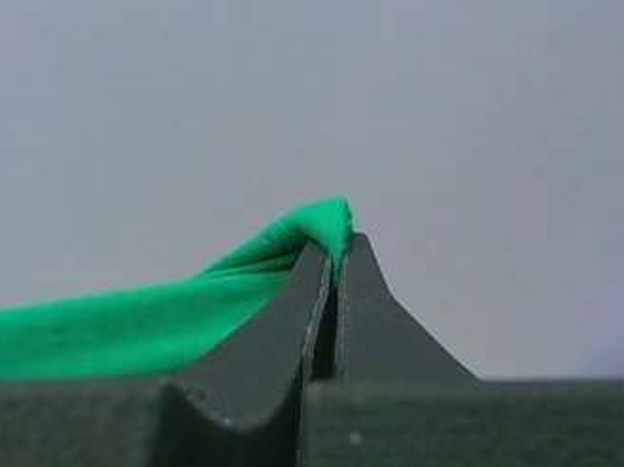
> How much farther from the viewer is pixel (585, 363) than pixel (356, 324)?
Approx. 77 cm
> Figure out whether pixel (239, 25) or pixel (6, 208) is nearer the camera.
Pixel (239, 25)
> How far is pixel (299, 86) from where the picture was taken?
Approx. 74 cm
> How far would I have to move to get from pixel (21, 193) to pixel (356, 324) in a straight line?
Approx. 82 cm
